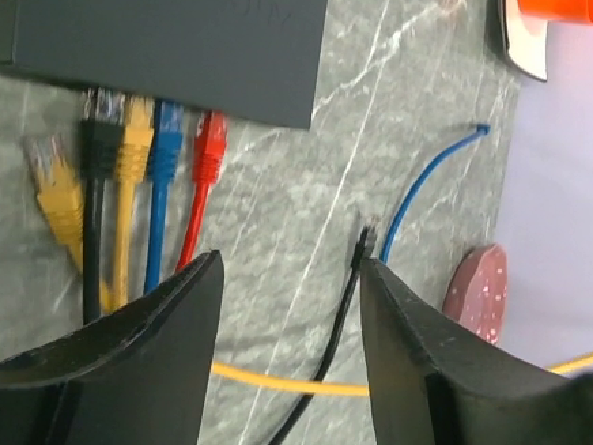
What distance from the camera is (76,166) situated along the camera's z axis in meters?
0.205

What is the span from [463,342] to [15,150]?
6.69 inches

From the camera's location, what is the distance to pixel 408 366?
0.079 meters

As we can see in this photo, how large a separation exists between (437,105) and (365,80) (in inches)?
5.22

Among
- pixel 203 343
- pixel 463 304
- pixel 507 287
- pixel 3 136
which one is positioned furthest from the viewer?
pixel 507 287

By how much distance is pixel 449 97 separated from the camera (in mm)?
498

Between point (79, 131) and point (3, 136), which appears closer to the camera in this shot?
point (3, 136)

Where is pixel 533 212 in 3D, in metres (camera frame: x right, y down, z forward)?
(0.325, -0.013, 0.719)

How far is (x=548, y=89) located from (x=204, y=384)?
0.718m

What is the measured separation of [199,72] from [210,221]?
0.083 meters

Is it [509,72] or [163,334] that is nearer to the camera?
[163,334]

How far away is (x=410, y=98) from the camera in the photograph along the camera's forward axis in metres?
0.432

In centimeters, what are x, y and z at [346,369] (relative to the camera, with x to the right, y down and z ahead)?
(3.9, 11.6, 42.4)

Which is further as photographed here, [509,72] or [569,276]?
[569,276]

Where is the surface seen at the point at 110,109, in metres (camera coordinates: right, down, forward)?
(-0.069, -0.042, 0.197)

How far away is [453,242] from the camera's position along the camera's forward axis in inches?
22.72

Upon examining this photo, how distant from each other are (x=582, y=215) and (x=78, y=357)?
729 mm

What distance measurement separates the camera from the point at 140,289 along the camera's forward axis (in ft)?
0.807

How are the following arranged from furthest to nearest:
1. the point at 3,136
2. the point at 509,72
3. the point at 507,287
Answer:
1. the point at 507,287
2. the point at 509,72
3. the point at 3,136

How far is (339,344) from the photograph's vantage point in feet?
1.334

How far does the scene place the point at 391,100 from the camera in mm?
406

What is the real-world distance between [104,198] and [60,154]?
0.090 ft

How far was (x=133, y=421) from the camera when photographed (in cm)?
8.0
